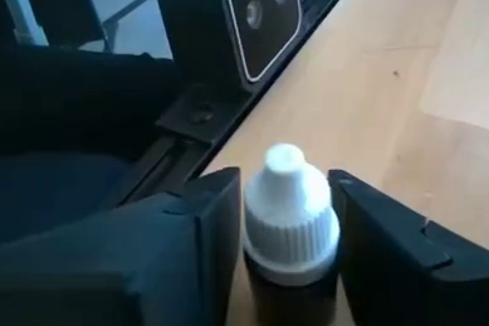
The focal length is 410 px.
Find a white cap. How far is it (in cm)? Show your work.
Location: (291, 233)
Endpoints: (245, 214), (335, 214)
Size in the image = 335 - 245 = 90 px
True size ≈ 1.5 cm
Depth = focal length · true size / size in the image = 410 · 1.5 / 90 = 6.8 cm
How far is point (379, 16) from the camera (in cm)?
18.2
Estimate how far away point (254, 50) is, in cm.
13.4
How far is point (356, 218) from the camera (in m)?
0.083
